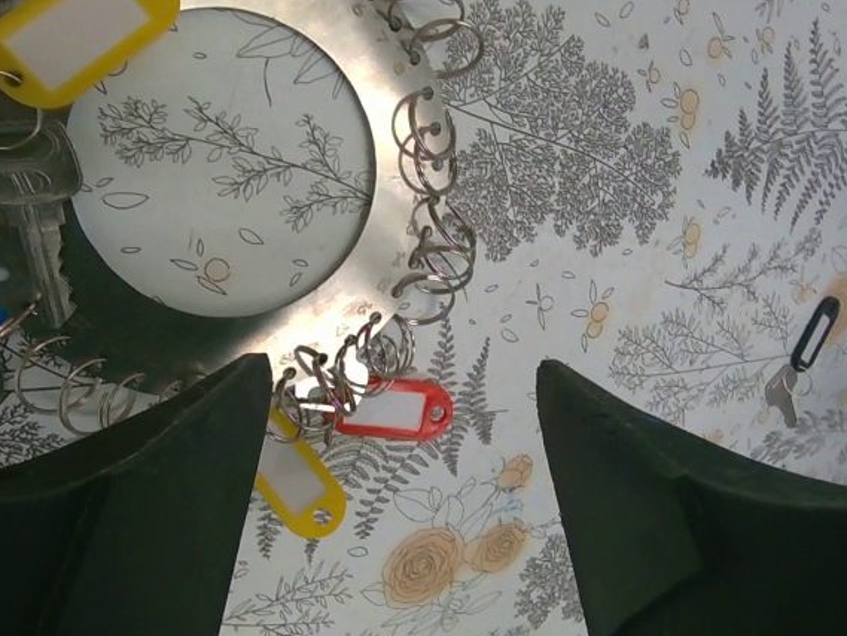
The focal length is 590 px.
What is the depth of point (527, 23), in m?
0.20
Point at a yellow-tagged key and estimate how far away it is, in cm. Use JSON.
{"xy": [66, 37], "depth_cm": 13.7}
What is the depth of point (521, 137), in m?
0.21
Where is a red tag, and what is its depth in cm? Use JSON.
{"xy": [413, 410], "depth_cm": 21.9}
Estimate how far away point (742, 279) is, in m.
0.30
